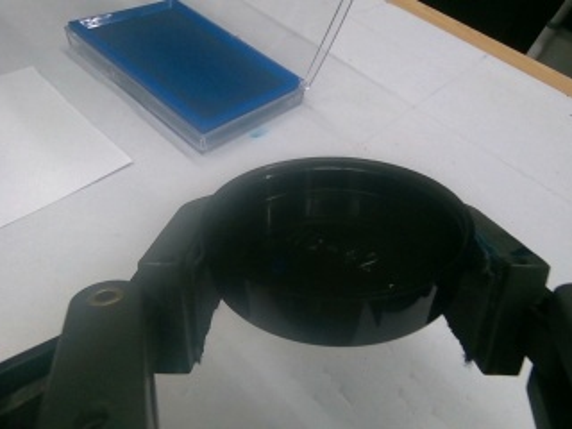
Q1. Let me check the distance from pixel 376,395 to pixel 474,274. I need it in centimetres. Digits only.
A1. 8.8

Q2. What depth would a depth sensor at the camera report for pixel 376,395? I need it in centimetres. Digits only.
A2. 14.8

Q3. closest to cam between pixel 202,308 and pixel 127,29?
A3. pixel 202,308

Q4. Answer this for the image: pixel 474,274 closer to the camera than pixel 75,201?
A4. Yes.

